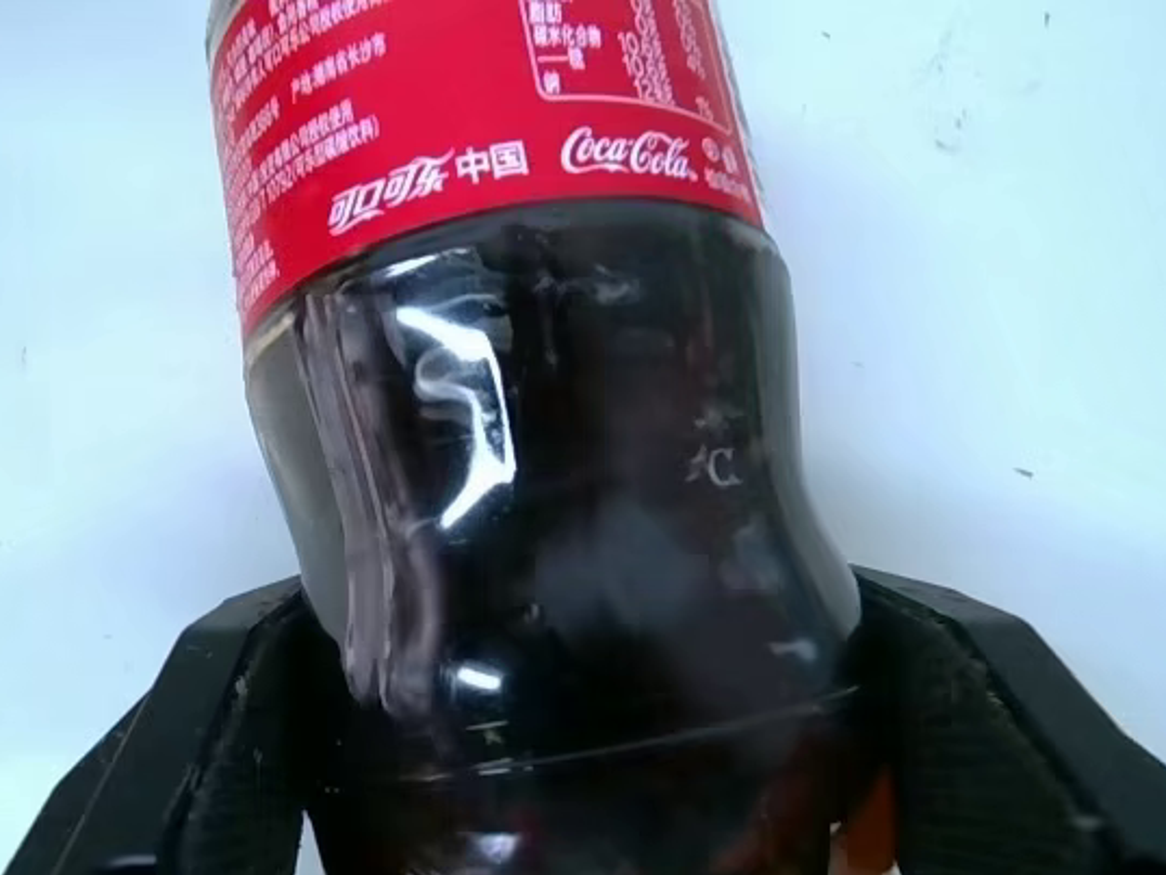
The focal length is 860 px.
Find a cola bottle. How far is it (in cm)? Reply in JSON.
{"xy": [512, 282], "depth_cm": 7.0}
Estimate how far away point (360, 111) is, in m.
0.074
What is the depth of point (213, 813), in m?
0.064
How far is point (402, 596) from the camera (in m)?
0.072
